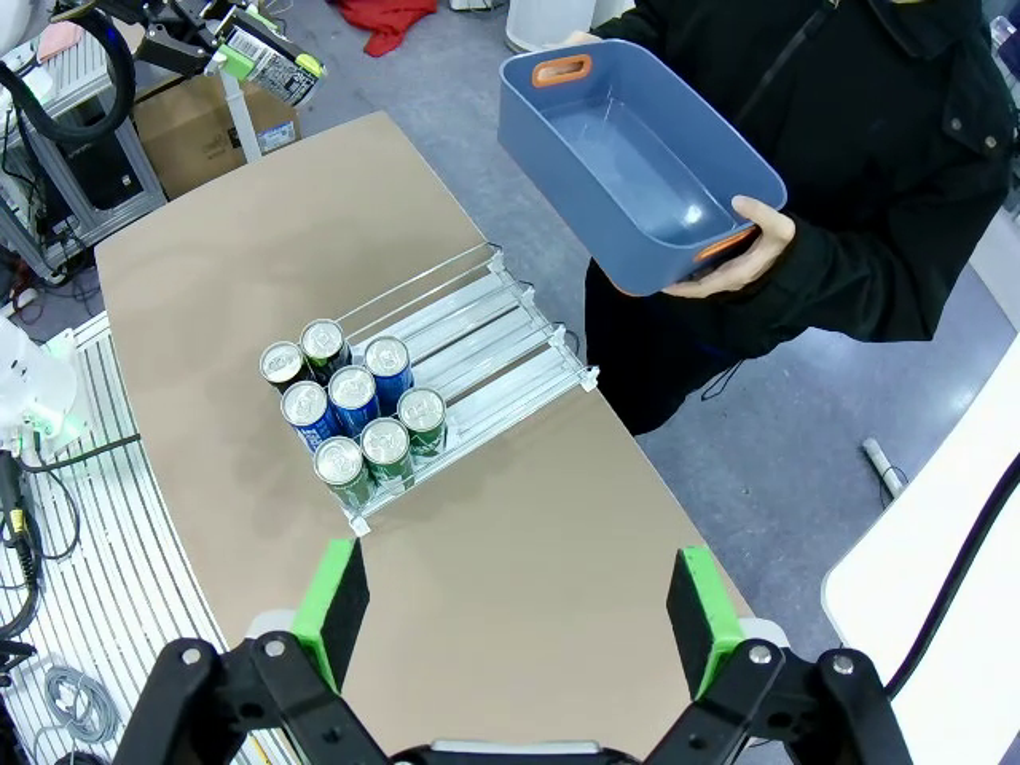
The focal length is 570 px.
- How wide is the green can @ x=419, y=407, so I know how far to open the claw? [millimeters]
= 44
